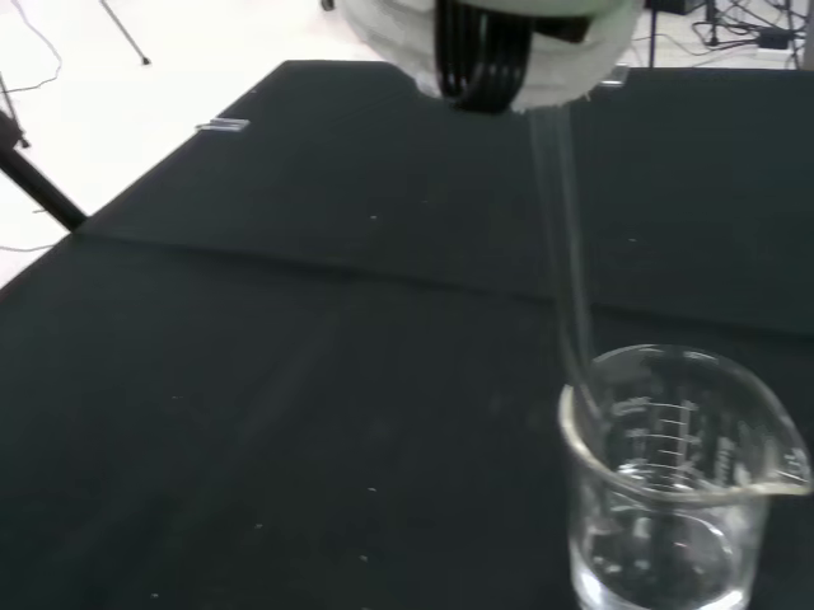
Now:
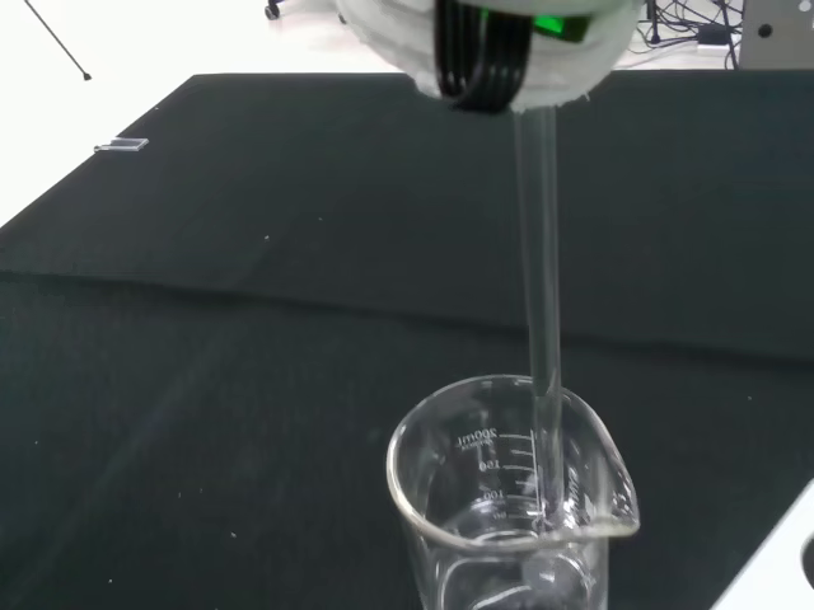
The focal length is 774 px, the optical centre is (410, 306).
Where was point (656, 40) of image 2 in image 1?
[715, 42]
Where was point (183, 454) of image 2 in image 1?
[312, 415]
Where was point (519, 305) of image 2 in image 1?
[629, 290]
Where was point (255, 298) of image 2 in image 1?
[366, 274]
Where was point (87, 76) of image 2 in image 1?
[146, 61]
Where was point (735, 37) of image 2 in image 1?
[797, 41]
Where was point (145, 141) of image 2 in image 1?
[246, 122]
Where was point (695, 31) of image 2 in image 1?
[755, 34]
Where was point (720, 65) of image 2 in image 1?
[781, 67]
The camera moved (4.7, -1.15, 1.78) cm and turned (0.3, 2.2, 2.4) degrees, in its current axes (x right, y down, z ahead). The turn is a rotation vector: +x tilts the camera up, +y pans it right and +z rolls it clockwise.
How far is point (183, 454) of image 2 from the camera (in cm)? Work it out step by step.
Match in image 1: (312, 415)
Lens distortion: small
Corrected for the turn = (312, 415) rotated by (-0.3, -2.2, -2.4) degrees = (286, 424)
Parallax in x = 286 - 183 = 103 px
Pixels from centre = 286 - 410 = -124 px
Depth = (focal length * move right - pixels from centre * move ahead) / parallax = (774 * 4.7 - (-124) * 1.78) / 103 = (3637.8 - (-220.72)) / 103 = 3858.52 / 103 = 37.5 cm
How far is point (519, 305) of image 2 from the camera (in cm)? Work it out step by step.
Match in image 1: (629, 290)
Lens distortion: small
Corrected for the turn = (629, 290) rotated by (-0.3, -2.2, -2.4) degrees = (596, 286)
Parallax in x = 596 - 519 = 77 px
Pixels from centre = 596 - 410 = 186 px
Depth = (focal length * move right - pixels from centre * move ahead) / parallax = (774 * 4.7 - 186 * 1.78) / 77 = (3637.8 - 331.08) / 77 = 3306.72 / 77 = 42.9 cm
